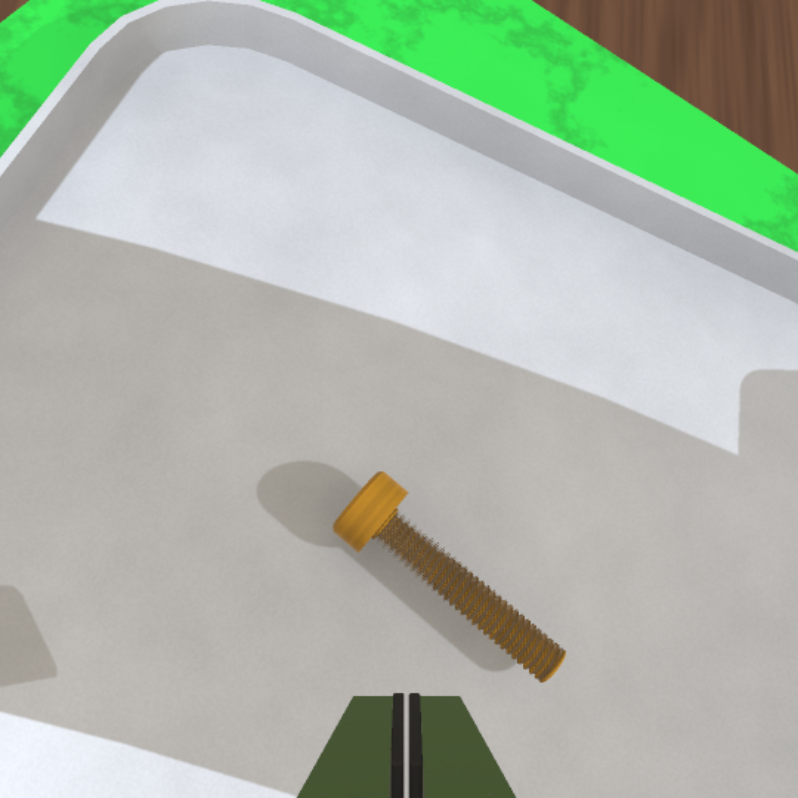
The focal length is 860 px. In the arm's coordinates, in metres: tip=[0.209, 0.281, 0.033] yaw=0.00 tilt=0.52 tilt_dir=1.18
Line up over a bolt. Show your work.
Bolt: at (445, 575)
Spot straight below the gripper: (348, 746)
Gap right in the image: about 0.020 m
Gap up in the image: about 0.038 m
Image right, in the arm's axes = (cos(yaw), sin(yaw)) = (cos(0.00), sin(0.00)) = (1.000, 0.000)
Image up, in the arm's axes = (-sin(yaw), cos(yaw)) = (0.000, 1.000)
Move = gap right * image right + gap up * image up = 0.020 * (1.000, 0.000) + 0.038 * (0.000, 1.000) = (0.020, 0.038) m
Target = tip + move = (0.209, 0.281) + (0.020, 0.038) = (0.229, 0.319) m
Length of the move = sqrt(0.020^2 + 0.038^2) = 0.043 m
Lined up already (within 0.02 m)? 0.043 >= 0.02, so no
